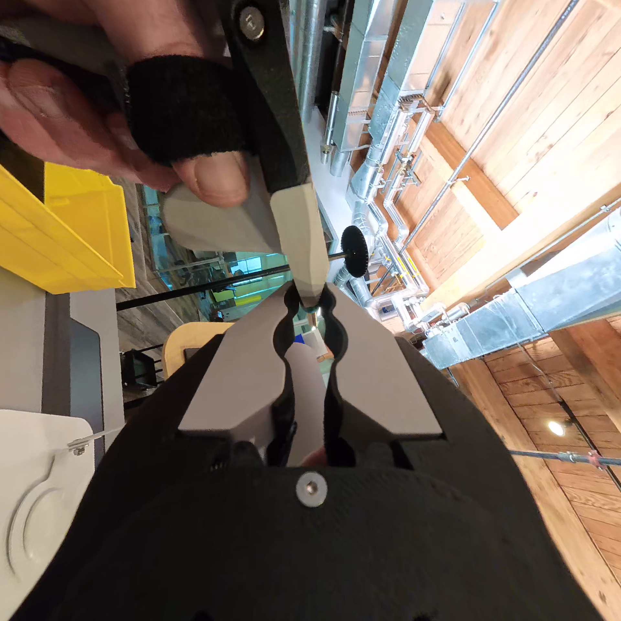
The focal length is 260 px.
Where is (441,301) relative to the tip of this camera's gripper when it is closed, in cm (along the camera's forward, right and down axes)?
(251.0, 134.3, -7.6)

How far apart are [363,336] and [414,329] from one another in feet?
9.382

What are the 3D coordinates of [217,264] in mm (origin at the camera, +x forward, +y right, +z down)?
(4596, -1646, -807)

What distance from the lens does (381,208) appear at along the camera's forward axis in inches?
140.74

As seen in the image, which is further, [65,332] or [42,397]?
[65,332]

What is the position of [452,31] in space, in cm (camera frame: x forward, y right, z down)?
(236.1, 128.2, -253.1)

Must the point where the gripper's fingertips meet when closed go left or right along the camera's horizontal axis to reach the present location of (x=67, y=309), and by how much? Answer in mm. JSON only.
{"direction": "left", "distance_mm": 374}

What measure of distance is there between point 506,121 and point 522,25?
0.591 m

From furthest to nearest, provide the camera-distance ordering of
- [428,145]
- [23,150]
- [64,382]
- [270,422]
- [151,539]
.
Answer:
[428,145]
[64,382]
[23,150]
[270,422]
[151,539]

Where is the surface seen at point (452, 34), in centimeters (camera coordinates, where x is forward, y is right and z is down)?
(238.2, 129.7, -252.4)

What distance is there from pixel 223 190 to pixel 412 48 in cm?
307.7

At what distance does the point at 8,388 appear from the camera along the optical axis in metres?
0.273

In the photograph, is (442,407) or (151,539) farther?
(442,407)

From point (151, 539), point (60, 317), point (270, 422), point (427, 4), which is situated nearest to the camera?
point (151, 539)

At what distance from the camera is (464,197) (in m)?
2.412

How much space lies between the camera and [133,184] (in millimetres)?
3586

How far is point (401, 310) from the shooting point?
284.4 centimetres

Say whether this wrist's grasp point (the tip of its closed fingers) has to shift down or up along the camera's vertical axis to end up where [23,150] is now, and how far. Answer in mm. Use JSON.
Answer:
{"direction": "up", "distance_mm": 168}

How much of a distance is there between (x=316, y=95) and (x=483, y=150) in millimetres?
3377

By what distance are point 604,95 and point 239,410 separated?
281.1 cm

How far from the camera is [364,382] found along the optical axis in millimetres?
76

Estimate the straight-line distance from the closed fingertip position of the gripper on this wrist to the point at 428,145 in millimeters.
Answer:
3226

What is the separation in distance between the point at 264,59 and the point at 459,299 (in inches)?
109.54

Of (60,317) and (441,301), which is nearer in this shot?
(60,317)

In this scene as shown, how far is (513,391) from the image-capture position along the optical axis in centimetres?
278.5

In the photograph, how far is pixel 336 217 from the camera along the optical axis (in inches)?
144.17

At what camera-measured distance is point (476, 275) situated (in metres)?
2.201
